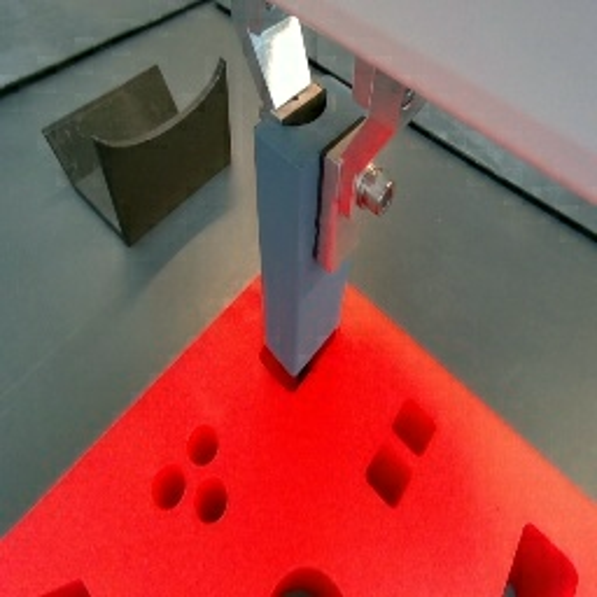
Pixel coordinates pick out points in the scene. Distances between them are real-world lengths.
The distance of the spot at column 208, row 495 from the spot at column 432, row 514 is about 4.0 inches.
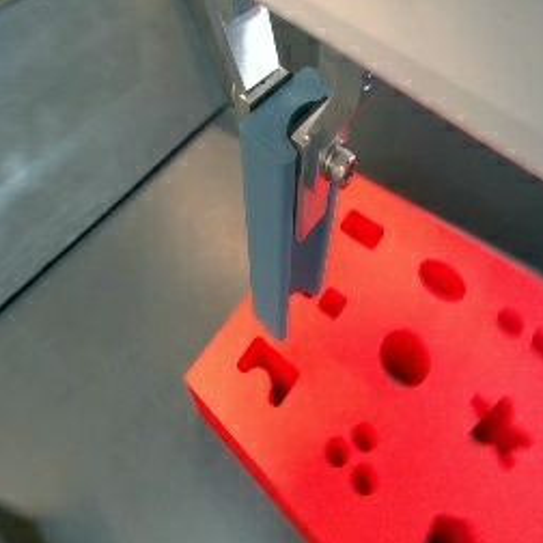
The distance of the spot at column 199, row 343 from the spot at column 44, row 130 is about 10.6 inches.
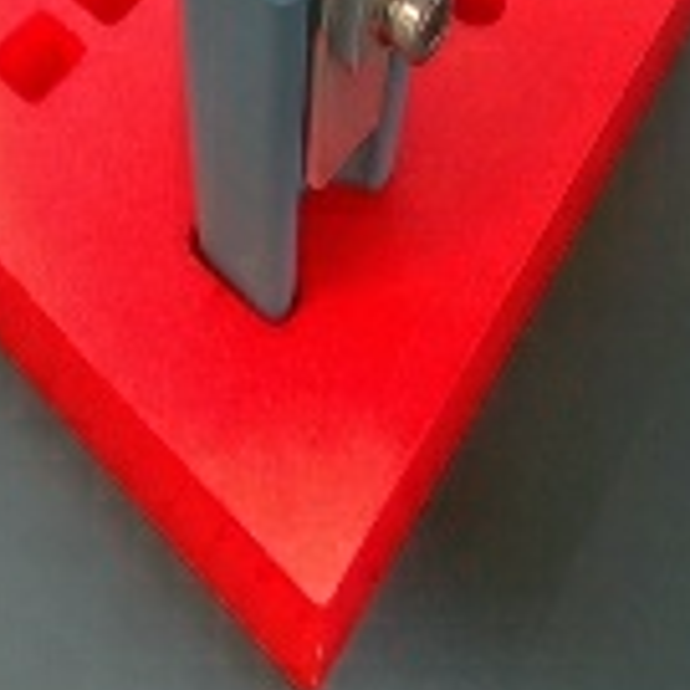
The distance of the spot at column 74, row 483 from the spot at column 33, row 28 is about 3.3 inches.
